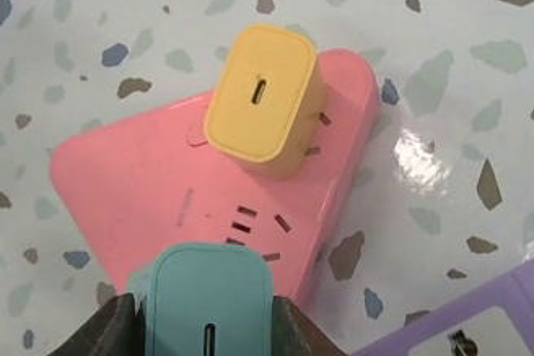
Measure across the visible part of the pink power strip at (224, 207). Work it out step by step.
Physical span ≈ 10.8 cm
Edges: (93, 251), (357, 163)
Span in the image = sqrt((357 - 93)^2 + (251 - 163)^2) = 278 px
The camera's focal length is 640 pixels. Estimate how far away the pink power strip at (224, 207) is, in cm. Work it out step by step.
Distance = focal length * physical span / span in the image = 640 * 10.8 / 278 = 24.9 cm
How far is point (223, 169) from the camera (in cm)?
24.2
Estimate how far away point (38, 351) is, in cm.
31.9
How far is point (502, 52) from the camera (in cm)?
24.0
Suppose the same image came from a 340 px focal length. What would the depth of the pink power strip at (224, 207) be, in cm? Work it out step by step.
Distance = focal length * physical span / span in the image = 340 * 10.8 / 278 = 13.2 cm
